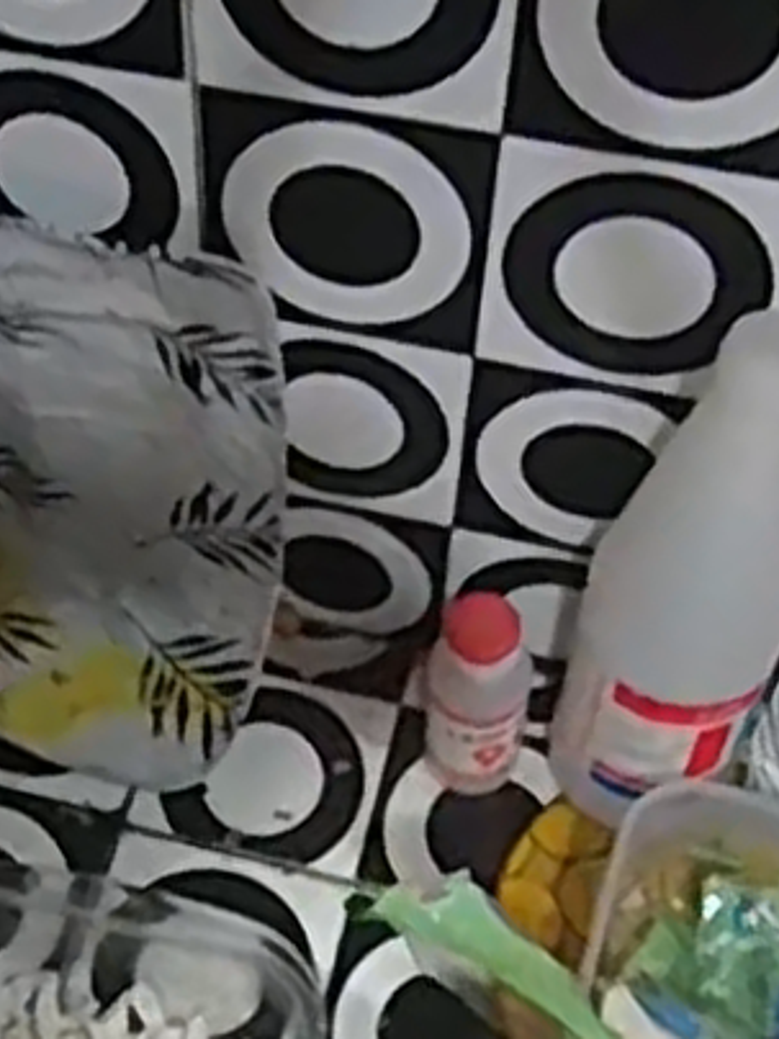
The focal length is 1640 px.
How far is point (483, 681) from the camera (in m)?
0.638
